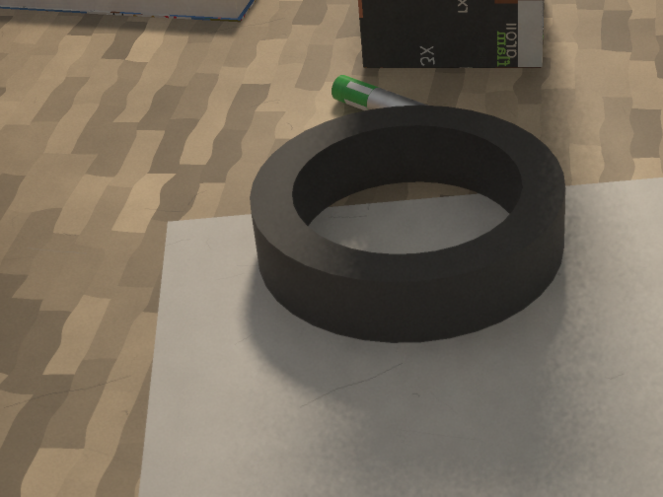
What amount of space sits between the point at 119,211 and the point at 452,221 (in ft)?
0.40

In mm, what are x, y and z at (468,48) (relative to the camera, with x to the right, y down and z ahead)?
(56, -82, 544)

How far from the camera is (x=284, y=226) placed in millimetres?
426

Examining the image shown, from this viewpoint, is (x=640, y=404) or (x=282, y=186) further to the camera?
(x=282, y=186)

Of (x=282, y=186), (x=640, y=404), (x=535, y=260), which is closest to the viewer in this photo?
(x=640, y=404)

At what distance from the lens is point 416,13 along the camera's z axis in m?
0.54

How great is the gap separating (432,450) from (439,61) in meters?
0.22

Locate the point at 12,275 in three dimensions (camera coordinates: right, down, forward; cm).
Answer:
(-10.9, 0.9, 45.9)

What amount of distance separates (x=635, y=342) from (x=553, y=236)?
0.04m

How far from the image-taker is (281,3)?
0.61 m

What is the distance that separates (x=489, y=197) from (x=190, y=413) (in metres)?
0.14

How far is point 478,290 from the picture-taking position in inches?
15.92

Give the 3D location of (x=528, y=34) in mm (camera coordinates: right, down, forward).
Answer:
(79, -87, 536)

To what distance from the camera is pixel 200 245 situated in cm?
46.3

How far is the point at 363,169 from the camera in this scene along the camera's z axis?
1.566ft

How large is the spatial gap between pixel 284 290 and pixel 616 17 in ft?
0.77

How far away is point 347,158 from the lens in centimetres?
47.2

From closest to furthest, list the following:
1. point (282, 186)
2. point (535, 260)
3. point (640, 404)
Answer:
point (640, 404)
point (535, 260)
point (282, 186)

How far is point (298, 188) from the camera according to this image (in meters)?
0.45

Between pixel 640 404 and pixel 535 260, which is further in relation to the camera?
pixel 535 260

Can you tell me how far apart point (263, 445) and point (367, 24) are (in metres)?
0.22

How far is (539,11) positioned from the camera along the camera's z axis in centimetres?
52.9
